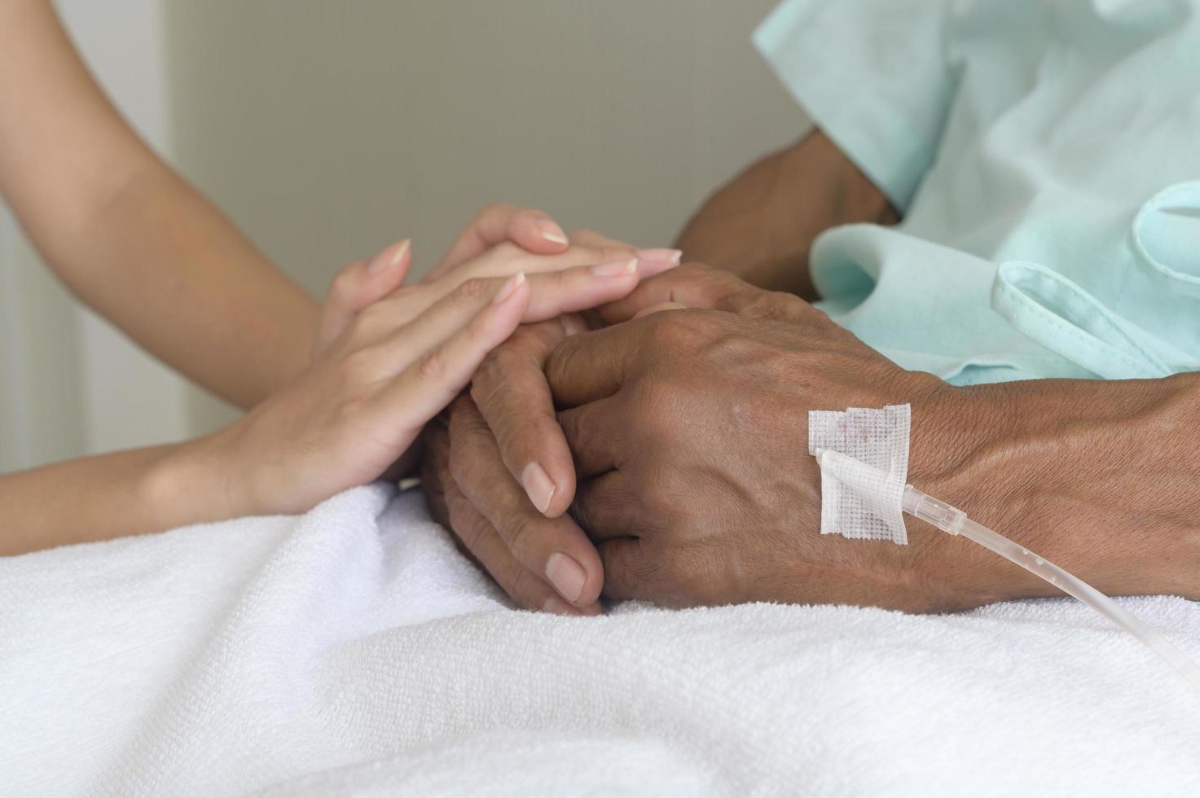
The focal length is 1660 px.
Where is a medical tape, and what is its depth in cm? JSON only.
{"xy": [869, 483], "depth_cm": 57.2}
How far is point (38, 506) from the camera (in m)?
0.723
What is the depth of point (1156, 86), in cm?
72.9
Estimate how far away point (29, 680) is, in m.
0.588
